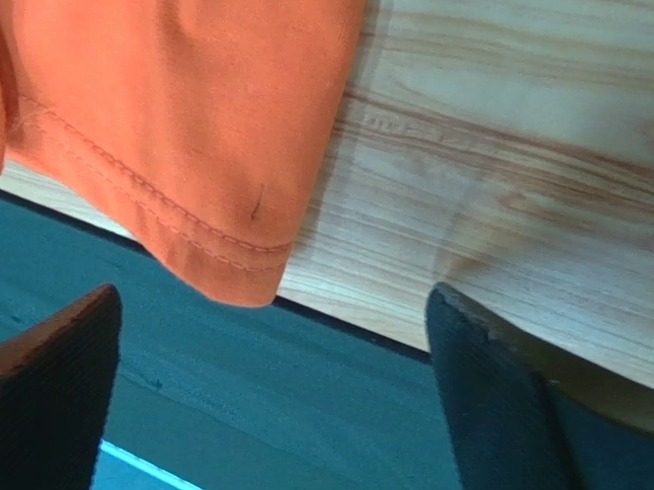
How far is it from the fingertips to the orange t-shirt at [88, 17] in mm? No need to be exact. Leave out the unit. 76
